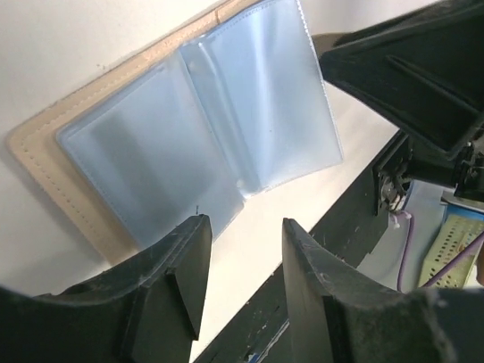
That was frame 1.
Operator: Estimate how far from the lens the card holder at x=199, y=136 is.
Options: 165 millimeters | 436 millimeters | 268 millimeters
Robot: 165 millimeters
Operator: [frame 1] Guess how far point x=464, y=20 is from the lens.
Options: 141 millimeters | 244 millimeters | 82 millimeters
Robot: 141 millimeters
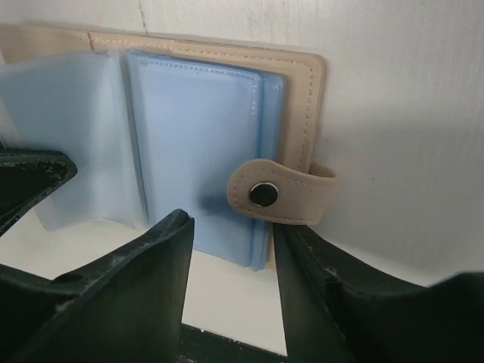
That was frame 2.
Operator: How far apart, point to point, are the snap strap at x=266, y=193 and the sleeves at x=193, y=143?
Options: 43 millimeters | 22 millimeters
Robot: 43 millimeters
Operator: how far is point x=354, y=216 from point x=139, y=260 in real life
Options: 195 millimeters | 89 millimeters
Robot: 89 millimeters
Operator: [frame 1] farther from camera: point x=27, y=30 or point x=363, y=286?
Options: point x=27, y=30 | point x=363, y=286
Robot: point x=27, y=30
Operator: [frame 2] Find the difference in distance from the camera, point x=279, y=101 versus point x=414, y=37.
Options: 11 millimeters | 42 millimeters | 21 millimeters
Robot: 21 millimeters
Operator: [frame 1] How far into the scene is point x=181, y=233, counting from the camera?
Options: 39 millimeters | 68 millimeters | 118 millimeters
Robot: 118 millimeters
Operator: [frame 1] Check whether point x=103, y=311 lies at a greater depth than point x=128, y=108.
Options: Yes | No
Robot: No
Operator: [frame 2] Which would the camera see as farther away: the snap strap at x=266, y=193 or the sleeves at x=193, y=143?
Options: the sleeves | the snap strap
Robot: the sleeves
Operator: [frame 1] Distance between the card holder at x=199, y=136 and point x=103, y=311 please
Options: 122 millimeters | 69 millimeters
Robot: 122 millimeters
